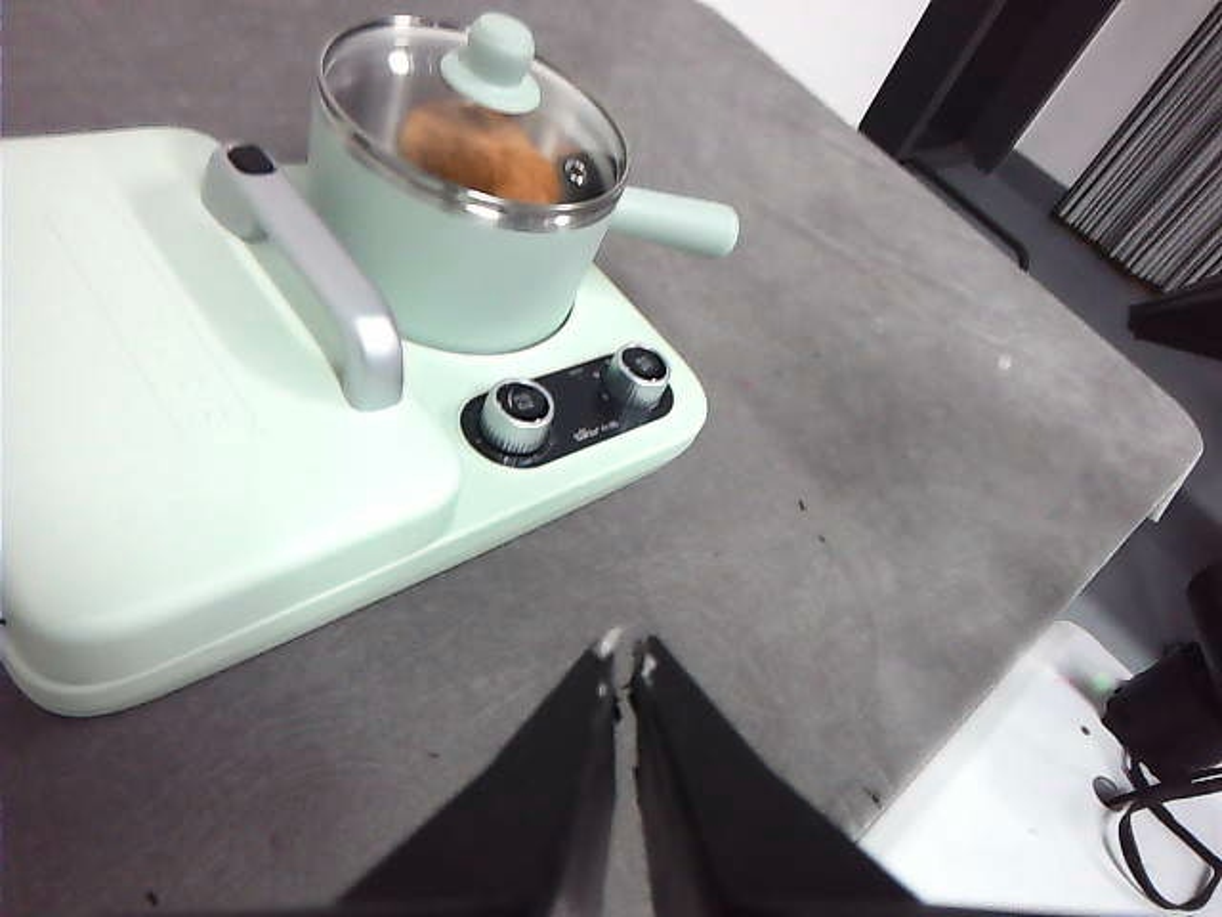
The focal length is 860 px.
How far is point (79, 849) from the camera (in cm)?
30.6
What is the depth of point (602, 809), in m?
0.105
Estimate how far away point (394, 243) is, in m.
0.400
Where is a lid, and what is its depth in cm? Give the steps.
Pixel: (455, 113)
Edges: (331, 42), (623, 180)
Size in the image = √((623 - 331)² + (180 - 42)²) = 323 px
Physical size ≈ 15.3 cm
Distance = focal length × physical size / size in the image = 860 × 15.3 / 323 = 40.7 cm
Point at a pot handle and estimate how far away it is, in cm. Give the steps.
Pixel: (701, 228)
Edges: (670, 244), (680, 198)
Size in the image = √((680 - 670)² + (244 - 198)²) = 47 px
Physical size ≈ 2.7 cm
Distance = focal length × physical size / size in the image = 860 × 2.7 / 47 = 49.4 cm
